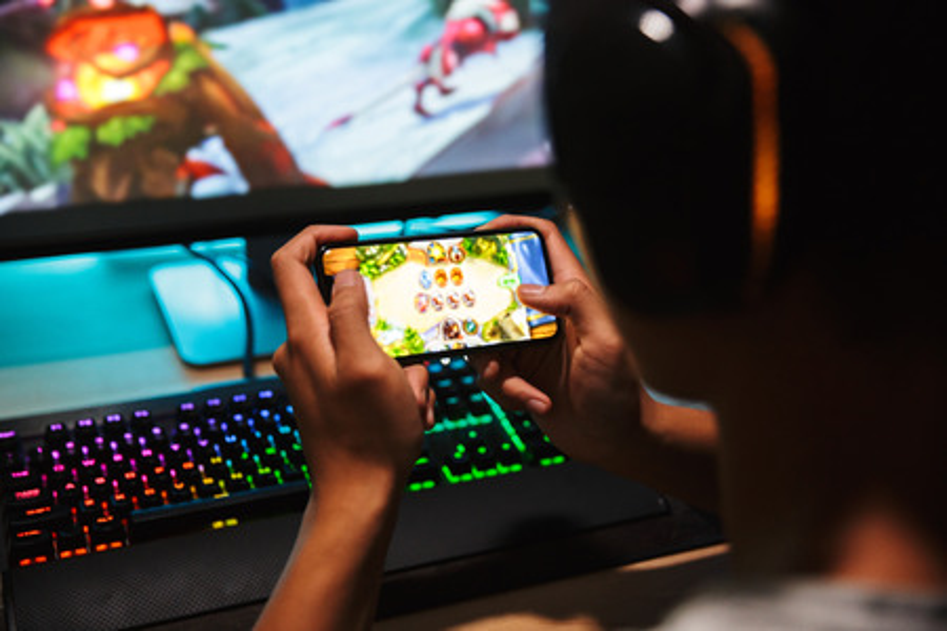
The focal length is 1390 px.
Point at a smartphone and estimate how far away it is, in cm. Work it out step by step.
Position in the image: (447, 291)
Edge pixels: (318, 282), (556, 318)
Apparent span = √((556 − 318)² + (318 − 282)²) = 241 px
Physical span ≈ 14.3 cm
Depth = focal length × physical span / apparent span = 1390 × 14.3 / 241 = 82.5 cm
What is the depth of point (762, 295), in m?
0.54
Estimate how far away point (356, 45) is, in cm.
95.5
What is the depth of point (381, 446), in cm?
72.5
